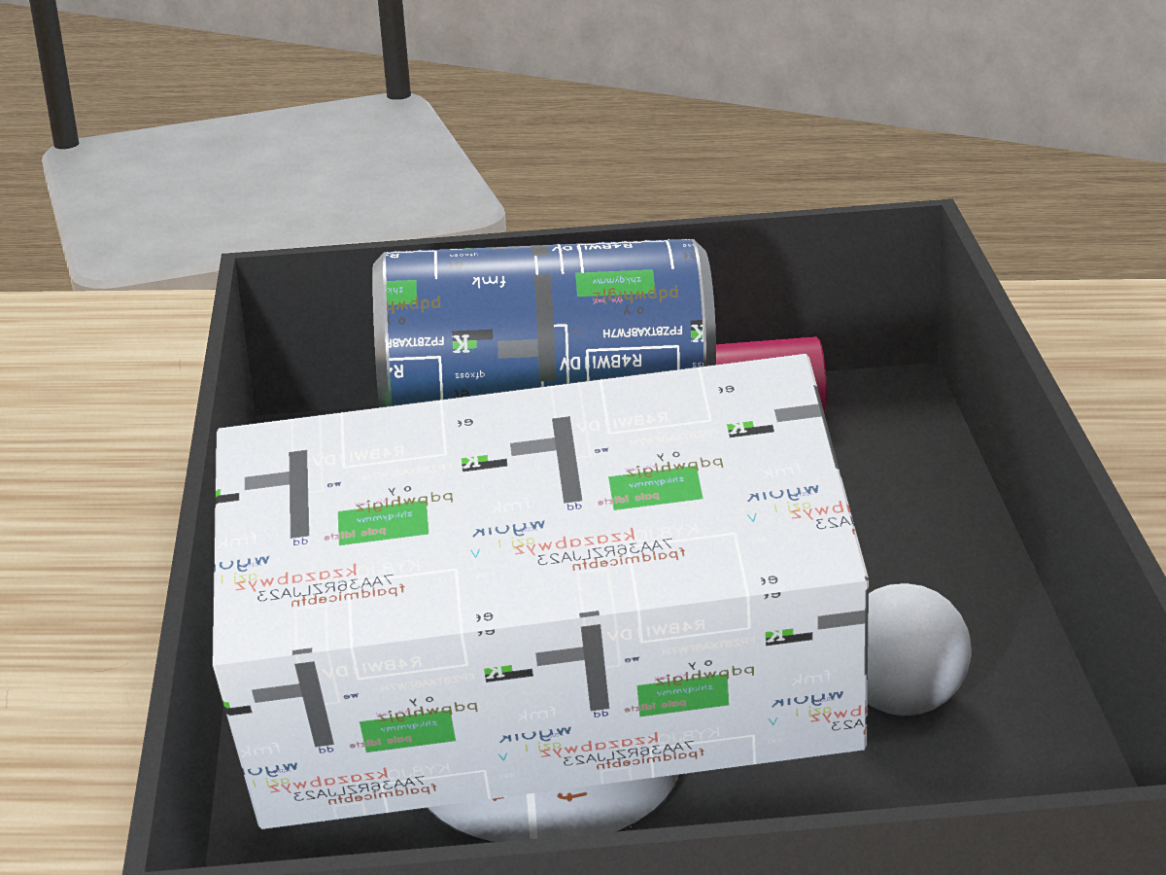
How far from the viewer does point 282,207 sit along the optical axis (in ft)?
7.790

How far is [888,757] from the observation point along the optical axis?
0.734 meters

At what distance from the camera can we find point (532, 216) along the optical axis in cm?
349.9

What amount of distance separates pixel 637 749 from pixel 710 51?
129.25 inches

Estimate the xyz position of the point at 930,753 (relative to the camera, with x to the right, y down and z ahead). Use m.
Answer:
(0.111, 0.101, 0.735)

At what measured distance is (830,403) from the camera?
94.8 centimetres

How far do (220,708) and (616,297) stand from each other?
0.200m

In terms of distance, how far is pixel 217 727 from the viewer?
75.7cm

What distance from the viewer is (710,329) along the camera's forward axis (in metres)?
0.824

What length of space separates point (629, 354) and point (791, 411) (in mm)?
152

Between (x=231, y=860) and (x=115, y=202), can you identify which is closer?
(x=231, y=860)

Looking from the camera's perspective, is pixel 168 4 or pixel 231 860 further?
pixel 168 4

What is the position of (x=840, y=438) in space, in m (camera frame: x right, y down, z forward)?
(0.103, 0.001, 0.921)

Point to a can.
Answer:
(537, 316)

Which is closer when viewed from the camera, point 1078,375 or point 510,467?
point 510,467

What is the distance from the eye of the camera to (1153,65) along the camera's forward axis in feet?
11.480

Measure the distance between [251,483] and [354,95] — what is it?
3.406 m

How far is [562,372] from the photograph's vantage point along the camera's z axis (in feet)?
2.698
